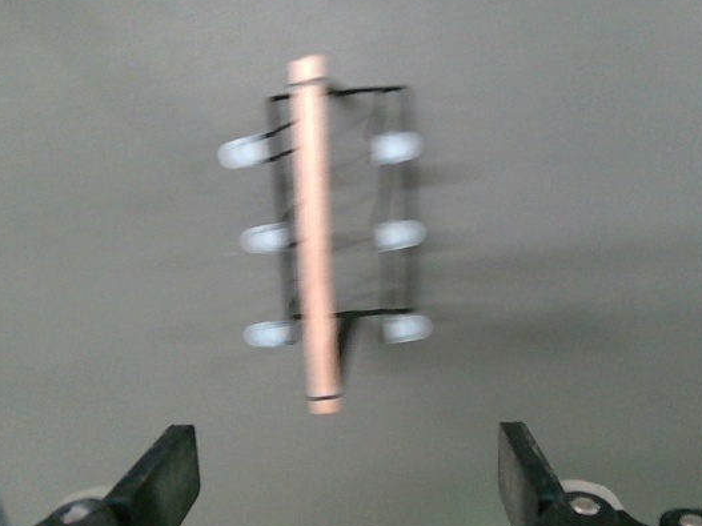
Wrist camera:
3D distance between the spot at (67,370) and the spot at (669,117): 68 cm
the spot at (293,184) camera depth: 52 cm
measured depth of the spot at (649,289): 51 cm
